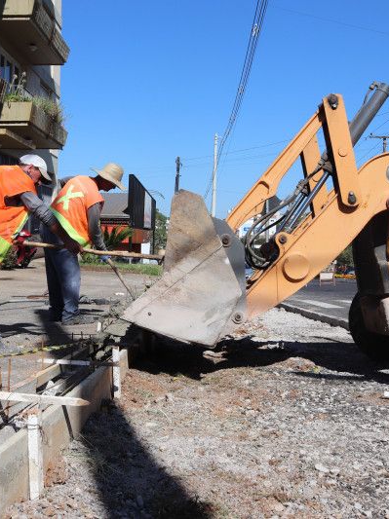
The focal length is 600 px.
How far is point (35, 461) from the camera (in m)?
2.607
